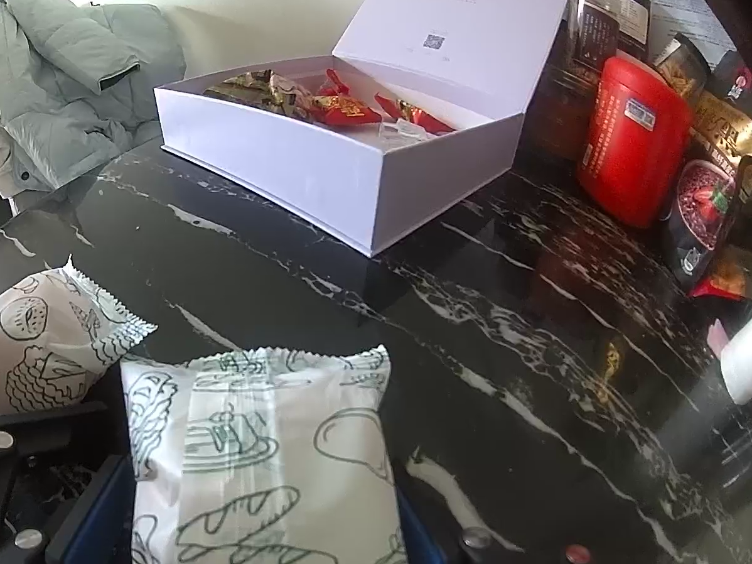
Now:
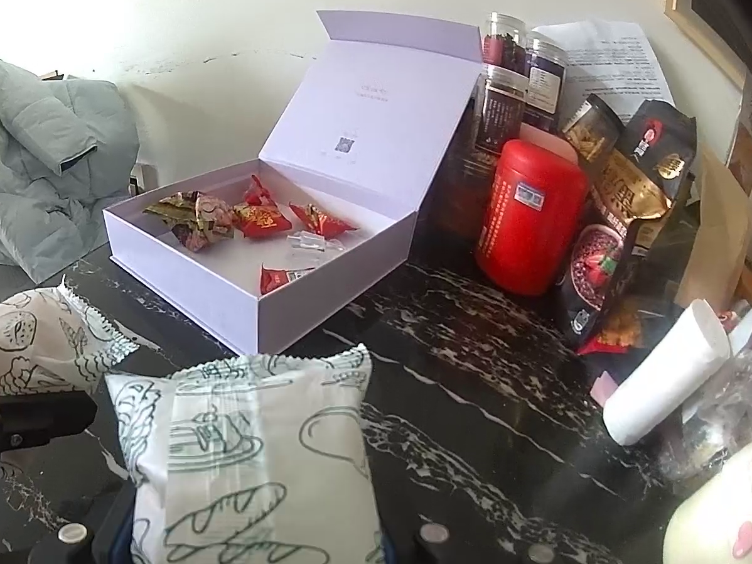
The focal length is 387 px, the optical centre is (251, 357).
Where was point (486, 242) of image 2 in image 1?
[592, 161]
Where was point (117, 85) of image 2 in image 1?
[158, 8]
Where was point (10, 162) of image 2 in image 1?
[43, 84]
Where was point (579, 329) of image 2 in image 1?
[689, 269]
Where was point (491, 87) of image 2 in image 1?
[586, 2]
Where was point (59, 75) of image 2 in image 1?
[94, 4]
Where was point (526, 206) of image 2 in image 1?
[638, 125]
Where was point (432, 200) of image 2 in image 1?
[529, 112]
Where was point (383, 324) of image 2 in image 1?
[505, 226]
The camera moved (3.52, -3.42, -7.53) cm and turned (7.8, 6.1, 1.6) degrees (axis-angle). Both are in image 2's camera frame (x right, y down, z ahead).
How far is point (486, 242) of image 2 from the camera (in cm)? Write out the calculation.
Same point in image 1: (592, 161)
Lens distortion: too large to triangulate
Estimated depth ≈ 34.4 cm
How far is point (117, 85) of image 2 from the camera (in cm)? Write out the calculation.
Same point in image 1: (158, 8)
Lens distortion: too large to triangulate
Estimated depth ≈ 78.6 cm
